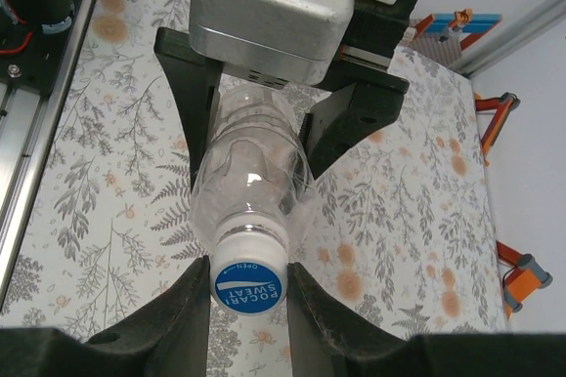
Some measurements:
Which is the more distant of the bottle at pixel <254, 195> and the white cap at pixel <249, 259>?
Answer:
bottle
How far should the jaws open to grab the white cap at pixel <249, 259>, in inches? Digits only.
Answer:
1.1
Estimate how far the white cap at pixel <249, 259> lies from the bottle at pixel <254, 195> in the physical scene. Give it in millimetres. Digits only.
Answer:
39
